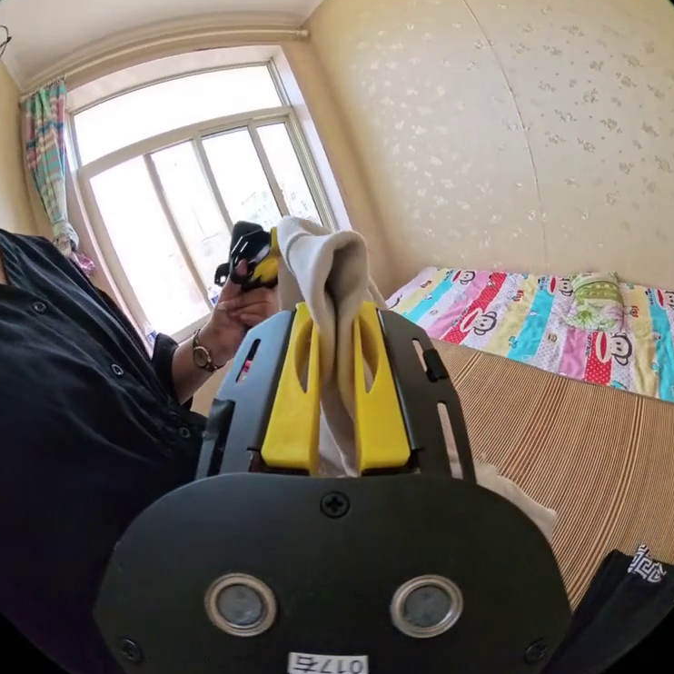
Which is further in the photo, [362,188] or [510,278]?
[362,188]

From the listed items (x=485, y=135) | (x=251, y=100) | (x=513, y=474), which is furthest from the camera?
(x=251, y=100)

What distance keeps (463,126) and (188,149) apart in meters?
1.902

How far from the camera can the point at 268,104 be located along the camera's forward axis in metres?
1.568

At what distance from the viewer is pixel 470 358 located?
3.310 feet

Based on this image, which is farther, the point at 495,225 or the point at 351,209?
the point at 351,209

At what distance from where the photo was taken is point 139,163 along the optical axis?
1.165 meters

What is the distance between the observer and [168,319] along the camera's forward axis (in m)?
1.596

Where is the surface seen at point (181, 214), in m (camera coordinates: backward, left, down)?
(-1.465, 1.106, -0.834)

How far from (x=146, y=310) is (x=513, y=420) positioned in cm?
208.9

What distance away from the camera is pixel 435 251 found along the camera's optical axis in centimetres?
184.1

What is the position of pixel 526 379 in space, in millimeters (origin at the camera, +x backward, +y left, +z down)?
(-795, -699, 173)

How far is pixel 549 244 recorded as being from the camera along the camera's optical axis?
1133 mm

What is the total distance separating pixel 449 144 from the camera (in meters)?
1.260

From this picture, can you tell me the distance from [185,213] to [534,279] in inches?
93.34

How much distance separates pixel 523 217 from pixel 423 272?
902 millimetres

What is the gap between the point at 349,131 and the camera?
68.54 inches

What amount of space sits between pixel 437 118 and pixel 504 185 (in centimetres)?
62.5

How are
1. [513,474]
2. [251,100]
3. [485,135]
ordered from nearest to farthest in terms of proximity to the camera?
1. [513,474]
2. [485,135]
3. [251,100]

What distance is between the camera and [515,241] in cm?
130.1

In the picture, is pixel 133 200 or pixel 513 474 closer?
pixel 513 474

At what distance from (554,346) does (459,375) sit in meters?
0.459

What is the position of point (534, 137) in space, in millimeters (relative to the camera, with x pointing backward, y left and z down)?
(-847, -1086, -1032)
